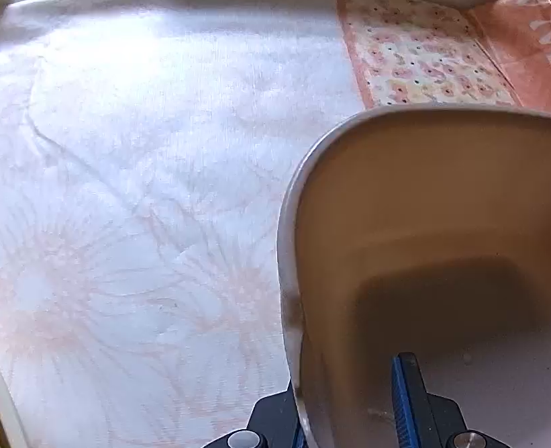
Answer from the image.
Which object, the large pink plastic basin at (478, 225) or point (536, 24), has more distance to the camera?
point (536, 24)
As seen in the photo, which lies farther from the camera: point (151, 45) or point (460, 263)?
point (151, 45)
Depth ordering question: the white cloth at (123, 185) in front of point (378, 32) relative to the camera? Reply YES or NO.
YES
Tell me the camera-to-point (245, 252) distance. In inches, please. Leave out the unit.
6.7
